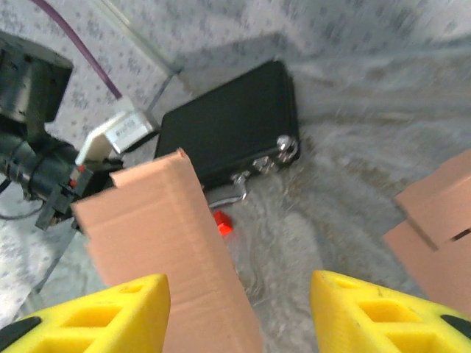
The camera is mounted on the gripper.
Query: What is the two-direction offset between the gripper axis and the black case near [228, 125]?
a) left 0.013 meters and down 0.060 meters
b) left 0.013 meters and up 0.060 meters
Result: a
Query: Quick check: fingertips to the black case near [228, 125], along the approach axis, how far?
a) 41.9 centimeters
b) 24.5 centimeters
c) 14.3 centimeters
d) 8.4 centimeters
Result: a
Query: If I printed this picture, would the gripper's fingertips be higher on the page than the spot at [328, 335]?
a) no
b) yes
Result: b
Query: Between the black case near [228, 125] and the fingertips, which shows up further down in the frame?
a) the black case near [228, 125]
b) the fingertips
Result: b
